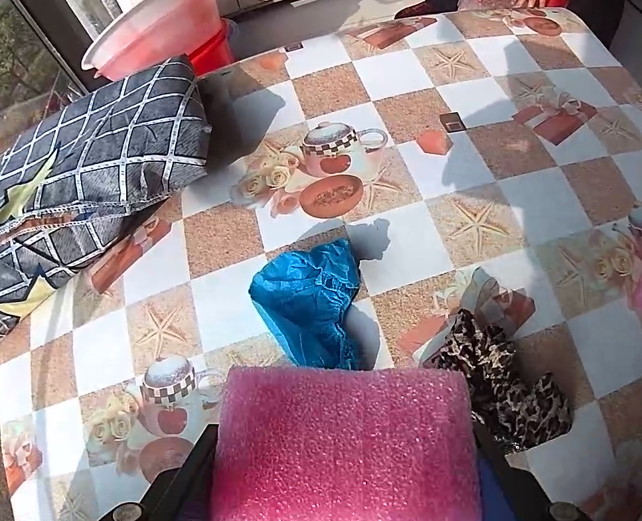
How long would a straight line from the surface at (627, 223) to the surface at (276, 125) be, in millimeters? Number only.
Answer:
329
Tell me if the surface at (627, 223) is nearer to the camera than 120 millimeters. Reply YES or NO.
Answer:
NO
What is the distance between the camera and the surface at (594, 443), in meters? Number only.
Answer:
0.211
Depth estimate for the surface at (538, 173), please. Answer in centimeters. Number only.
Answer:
30.7
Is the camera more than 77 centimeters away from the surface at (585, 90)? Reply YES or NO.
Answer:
NO
